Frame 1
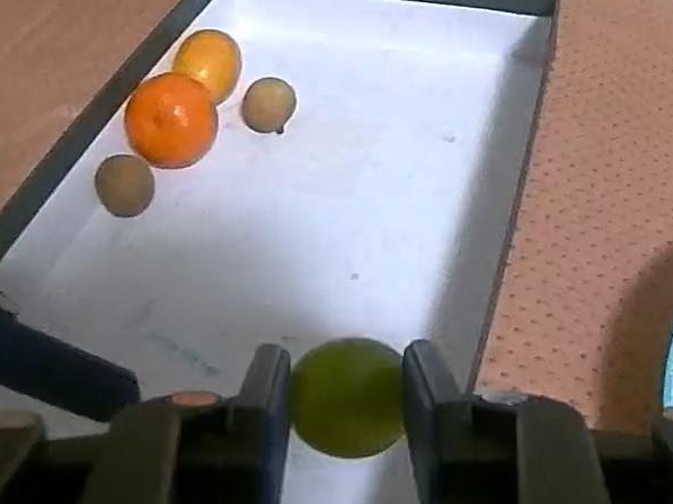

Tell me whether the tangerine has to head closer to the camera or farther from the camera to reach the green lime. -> closer
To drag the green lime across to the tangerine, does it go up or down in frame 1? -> up
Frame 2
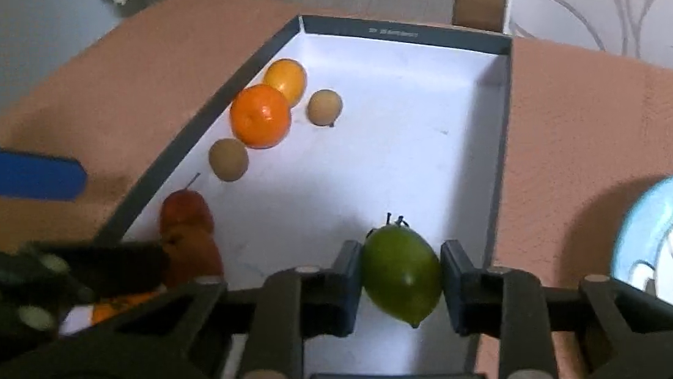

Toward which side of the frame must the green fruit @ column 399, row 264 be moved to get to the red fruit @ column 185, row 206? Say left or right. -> left
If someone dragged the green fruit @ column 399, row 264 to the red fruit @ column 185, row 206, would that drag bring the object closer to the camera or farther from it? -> farther
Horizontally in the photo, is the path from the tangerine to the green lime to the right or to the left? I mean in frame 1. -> right
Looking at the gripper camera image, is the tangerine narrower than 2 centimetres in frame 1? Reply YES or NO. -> NO
